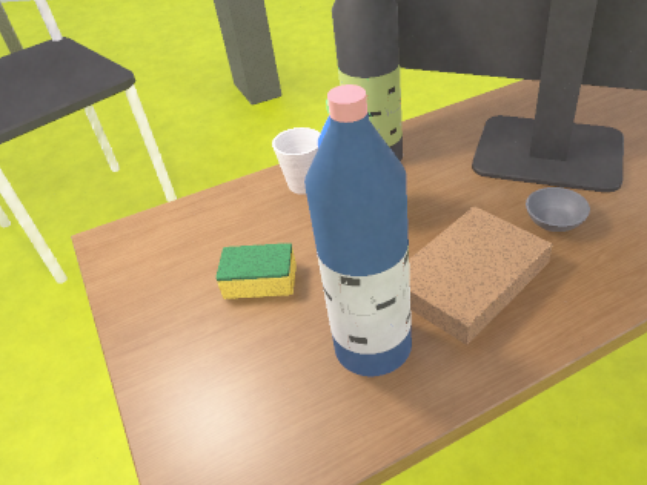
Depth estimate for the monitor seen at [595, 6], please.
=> 71.0 centimeters
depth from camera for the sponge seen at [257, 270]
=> 72.4 centimeters
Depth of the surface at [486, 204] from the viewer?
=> 82.4 centimeters
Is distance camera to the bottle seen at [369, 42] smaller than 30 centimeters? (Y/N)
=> N
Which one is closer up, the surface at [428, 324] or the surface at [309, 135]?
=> The surface at [428, 324]
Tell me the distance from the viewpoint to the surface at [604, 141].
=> 88.7 centimeters
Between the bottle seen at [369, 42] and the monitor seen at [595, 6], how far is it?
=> 28.6 centimeters
